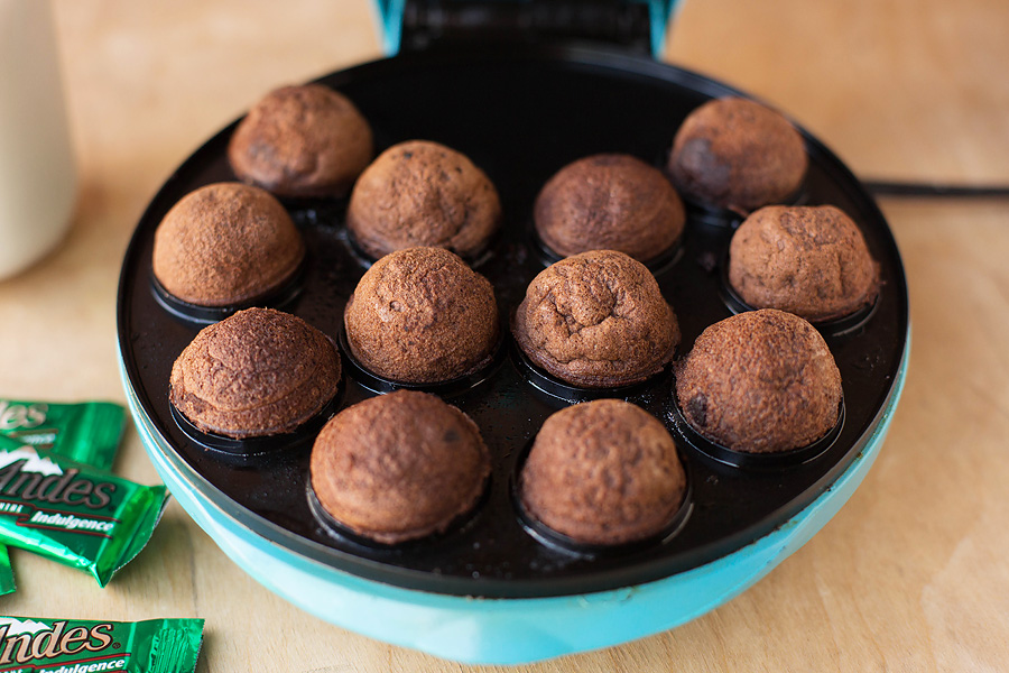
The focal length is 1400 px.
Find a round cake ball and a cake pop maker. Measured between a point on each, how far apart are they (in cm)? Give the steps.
Round cake ball: pixel (398, 467), depth ≈ 32.4 cm
Cake pop maker: pixel (510, 399), depth ≈ 36.6 cm
Gap in the image plane ≈ 3.0 cm
Depth gap = 36.6 − 32.4 = 4.2 cm
Distance = √(gap in the image plane² + depth gap²) = √(3.0² + 4.2²) = 5.2 cm
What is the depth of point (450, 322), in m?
0.357
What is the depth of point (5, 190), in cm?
44.2
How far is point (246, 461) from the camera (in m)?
0.348
